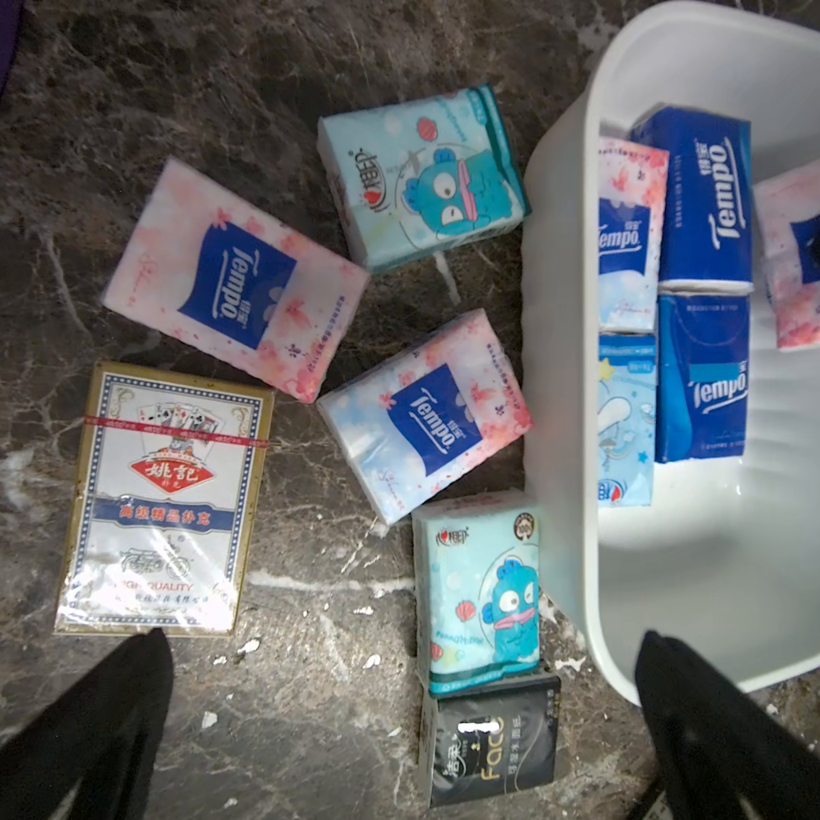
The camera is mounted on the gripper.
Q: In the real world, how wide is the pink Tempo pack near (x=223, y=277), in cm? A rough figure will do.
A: Best guess: 5 centimetres.
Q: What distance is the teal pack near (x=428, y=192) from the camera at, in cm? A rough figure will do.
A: The teal pack near (x=428, y=192) sits about 17 centimetres away.
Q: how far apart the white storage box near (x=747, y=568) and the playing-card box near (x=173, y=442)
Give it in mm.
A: Roughly 279 millimetres in a straight line.
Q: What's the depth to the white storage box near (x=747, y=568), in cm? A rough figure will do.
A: About 24 centimetres.
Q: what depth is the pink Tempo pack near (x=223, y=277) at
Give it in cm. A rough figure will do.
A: 15 centimetres from the camera.
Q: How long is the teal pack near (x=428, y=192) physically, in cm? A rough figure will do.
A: Maybe 7 centimetres.
